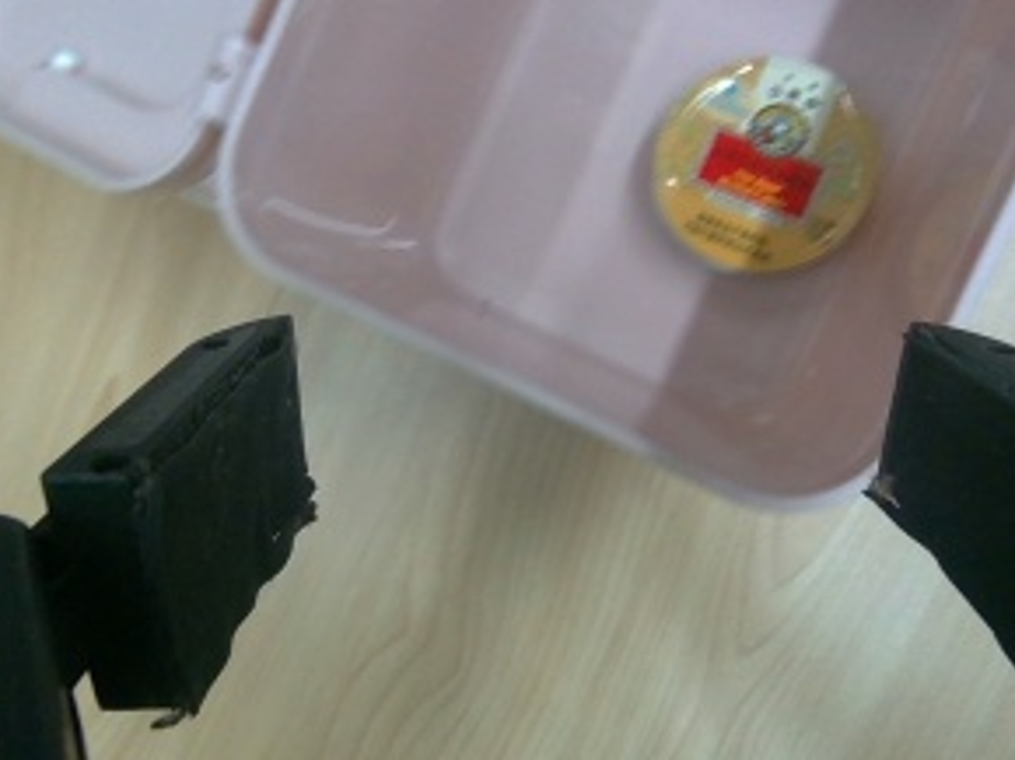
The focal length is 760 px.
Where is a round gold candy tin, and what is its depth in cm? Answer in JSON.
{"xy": [768, 152], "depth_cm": 26.0}
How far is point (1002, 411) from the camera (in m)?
0.079
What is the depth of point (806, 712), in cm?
26.7
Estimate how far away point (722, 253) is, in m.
0.262
